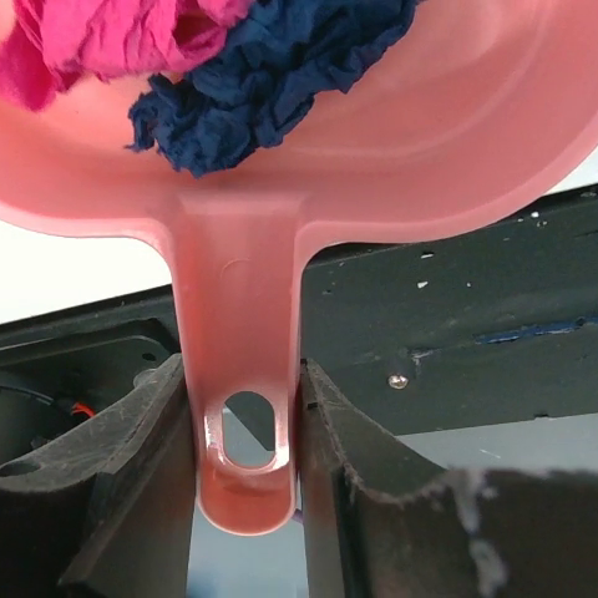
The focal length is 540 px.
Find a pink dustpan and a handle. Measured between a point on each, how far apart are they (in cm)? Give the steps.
Pink dustpan: pixel (420, 156), depth ~ 12.6 cm
Handle: pixel (236, 267), depth ~ 11.0 cm
Difference across the image ~ 5.0 cm
Depth difference = 12.6 - 11.0 = 1.6 cm
Straight-line distance = sqrt(difference across the image**2 + depth difference**2) = sqrt(5.0**2 + 1.6**2) = 5.2 cm
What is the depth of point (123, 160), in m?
0.130
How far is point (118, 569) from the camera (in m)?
0.047
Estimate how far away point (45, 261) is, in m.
0.211
